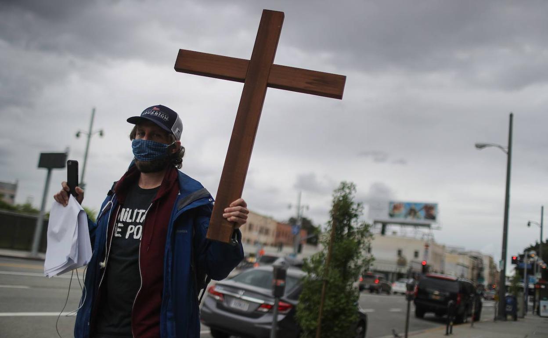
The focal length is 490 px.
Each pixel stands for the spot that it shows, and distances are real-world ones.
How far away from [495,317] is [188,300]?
21.7 m

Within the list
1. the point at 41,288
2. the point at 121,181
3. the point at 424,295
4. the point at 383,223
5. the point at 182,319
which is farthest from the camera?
the point at 383,223

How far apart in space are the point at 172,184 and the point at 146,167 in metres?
0.20

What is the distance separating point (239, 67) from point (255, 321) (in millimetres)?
6240

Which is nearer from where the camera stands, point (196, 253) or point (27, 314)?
point (196, 253)

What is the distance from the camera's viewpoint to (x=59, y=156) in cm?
2222

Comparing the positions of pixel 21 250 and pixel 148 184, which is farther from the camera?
pixel 21 250

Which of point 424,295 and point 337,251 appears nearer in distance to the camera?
point 337,251

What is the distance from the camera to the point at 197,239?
2.61m

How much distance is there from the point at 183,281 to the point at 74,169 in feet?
2.82

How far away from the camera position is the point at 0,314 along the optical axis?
330 inches

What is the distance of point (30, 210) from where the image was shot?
46.0 metres

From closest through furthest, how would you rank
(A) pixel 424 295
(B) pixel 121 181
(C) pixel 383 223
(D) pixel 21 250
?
1. (B) pixel 121 181
2. (A) pixel 424 295
3. (D) pixel 21 250
4. (C) pixel 383 223

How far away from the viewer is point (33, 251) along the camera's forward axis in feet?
76.3

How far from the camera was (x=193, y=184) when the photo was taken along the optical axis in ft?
9.11

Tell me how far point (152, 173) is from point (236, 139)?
0.64 m

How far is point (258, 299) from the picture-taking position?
838 cm

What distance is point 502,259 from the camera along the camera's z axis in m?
21.8

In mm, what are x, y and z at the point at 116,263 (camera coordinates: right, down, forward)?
(-850, 509, 2631)

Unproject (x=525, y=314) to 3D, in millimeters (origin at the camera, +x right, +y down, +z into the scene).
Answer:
(16164, 9359, 31422)

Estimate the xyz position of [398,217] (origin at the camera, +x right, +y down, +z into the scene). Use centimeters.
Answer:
(1935, 750, 7625)

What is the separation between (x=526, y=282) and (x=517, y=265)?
14463 mm

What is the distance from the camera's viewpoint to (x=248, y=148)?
2.51 metres
